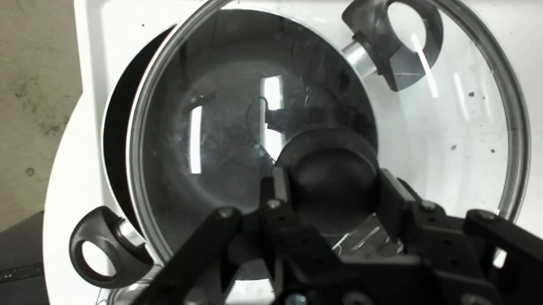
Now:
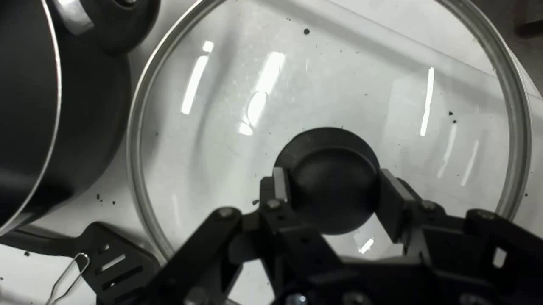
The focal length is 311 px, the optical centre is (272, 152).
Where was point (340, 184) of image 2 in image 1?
moved
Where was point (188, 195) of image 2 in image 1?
[404, 168]
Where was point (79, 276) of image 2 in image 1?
hidden
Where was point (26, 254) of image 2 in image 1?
hidden
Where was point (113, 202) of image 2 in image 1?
hidden
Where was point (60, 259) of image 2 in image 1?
hidden
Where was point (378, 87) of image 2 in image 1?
[523, 28]
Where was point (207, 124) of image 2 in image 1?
[400, 111]
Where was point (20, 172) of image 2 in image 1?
hidden
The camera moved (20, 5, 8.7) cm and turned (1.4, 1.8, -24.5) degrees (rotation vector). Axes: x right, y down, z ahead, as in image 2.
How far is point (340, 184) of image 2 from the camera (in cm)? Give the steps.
Match in image 1: it moved, so can't triangulate
Depth by eye ~ 15.2 cm
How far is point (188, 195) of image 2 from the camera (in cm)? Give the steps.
Match in image 1: (404, 168)
Lens distortion: small
Corrected for the turn = (404, 168) rotated by (-1.4, -1.8, 24.5) degrees = (373, 226)
Disparity in x = 373 - 188 = 185 px
Pixels from centre = 373 - 272 = 101 px
Depth = (focal length * move right - pixels from centre * move ahead) / disparity = (311 * 20 - 101 * 8.7) / 185 = (6220 - 878.7) / 185 = 5341.3 / 185 = 28.9 cm
